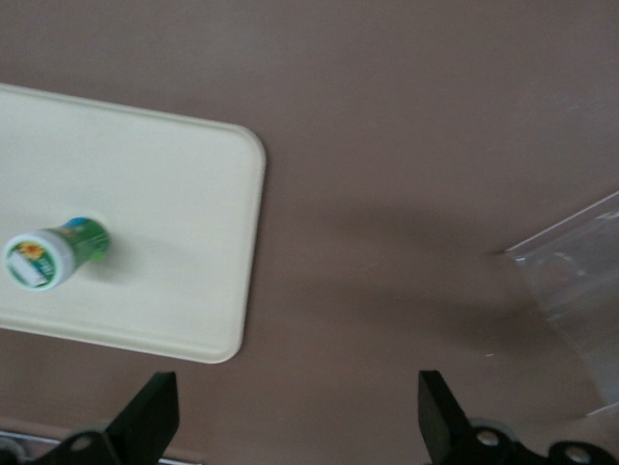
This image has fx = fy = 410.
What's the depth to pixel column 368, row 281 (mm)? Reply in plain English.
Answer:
From the lens, pixel column 368, row 281 is about 448 mm away.
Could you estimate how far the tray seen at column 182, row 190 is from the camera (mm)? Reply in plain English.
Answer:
Along the camera's viewing axis, the tray seen at column 182, row 190 is 434 mm out.
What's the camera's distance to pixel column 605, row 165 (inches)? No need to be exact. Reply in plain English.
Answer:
In camera coordinates, pixel column 605, row 165 has a depth of 16 in.
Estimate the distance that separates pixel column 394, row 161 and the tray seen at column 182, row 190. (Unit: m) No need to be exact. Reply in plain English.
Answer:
The 3D distance between pixel column 394, row 161 and the tray seen at column 182, row 190 comes to 0.22 m.
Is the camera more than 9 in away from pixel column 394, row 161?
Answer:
Yes
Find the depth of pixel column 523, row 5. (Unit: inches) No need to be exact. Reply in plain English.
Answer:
The camera sees pixel column 523, row 5 at a depth of 15 in.
